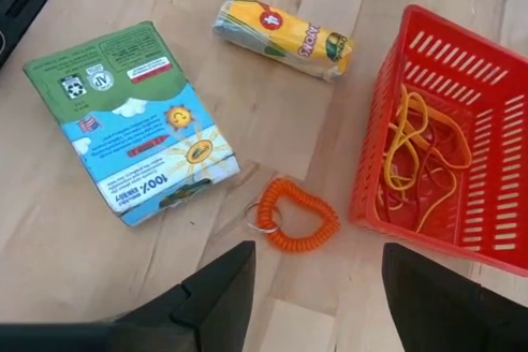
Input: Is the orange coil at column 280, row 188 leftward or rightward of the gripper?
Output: left
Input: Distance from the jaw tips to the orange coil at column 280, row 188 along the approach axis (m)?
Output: 0.117
